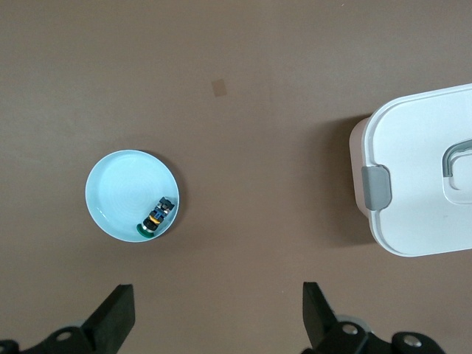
> the light blue plate at <128, 181> how wide
Use a full sentence.
To fit around the light blue plate at <128, 181>, the fingers should spread 7.3 in.
> What depth would a depth sensor at the camera report for the white container at <411, 149>? Use a full sentence.
Seen from the camera, the white container at <411, 149> lies at a depth of 15.5 in.
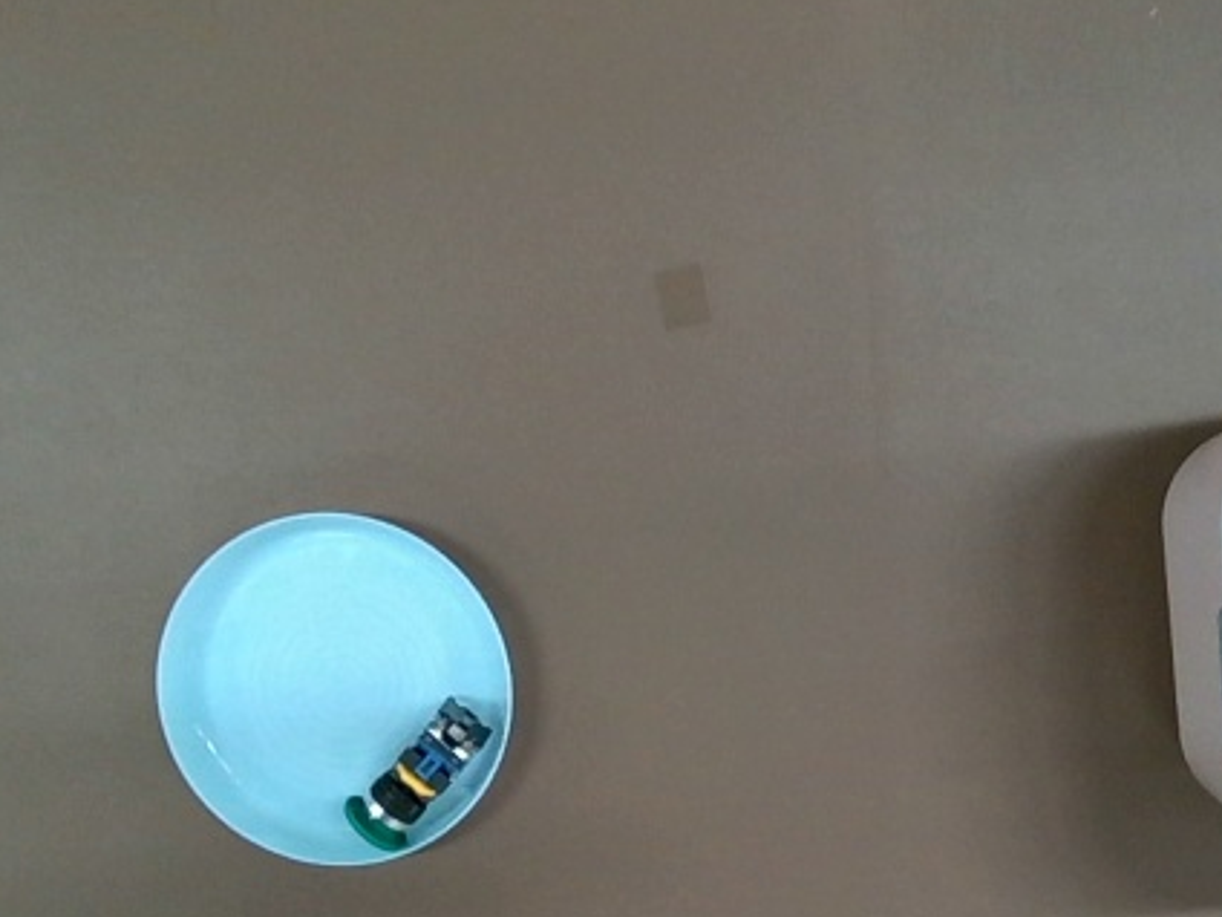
> What depth would a depth sensor at the camera report for the light blue plate at <315, 641>? Use a full sentence.
Seen from the camera, the light blue plate at <315, 641> lies at a depth of 23.1 in.
